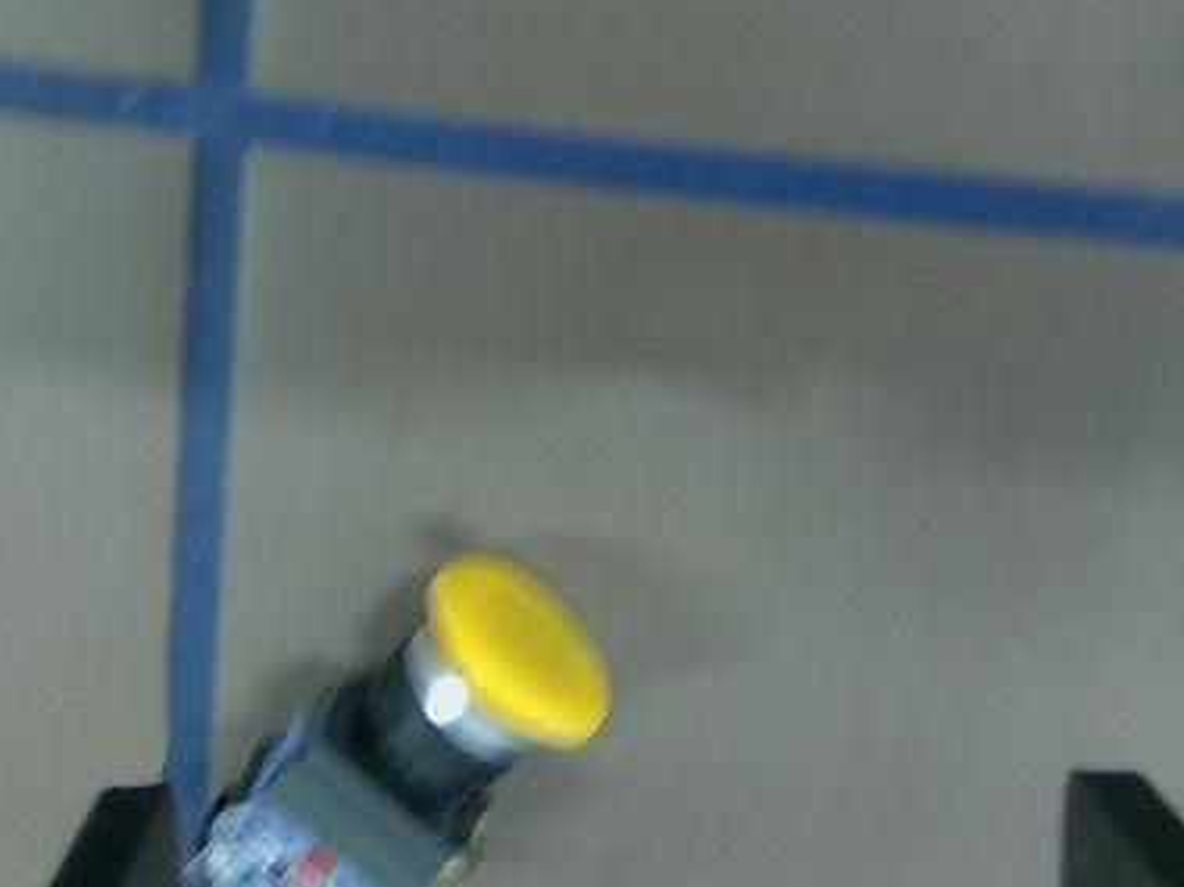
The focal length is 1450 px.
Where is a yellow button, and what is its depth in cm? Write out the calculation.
Location: (510, 638)
Edges: (438, 573), (595, 729)
Size in the image = √((595 - 438)² + (729 - 573)²) = 221 px
Real size ≈ 3.8 cm
Depth = focal length · real size / size in the image = 1450 · 3.8 / 221 = 24.9 cm
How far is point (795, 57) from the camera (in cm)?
25.5
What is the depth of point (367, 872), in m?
0.255
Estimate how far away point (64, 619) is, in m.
0.284
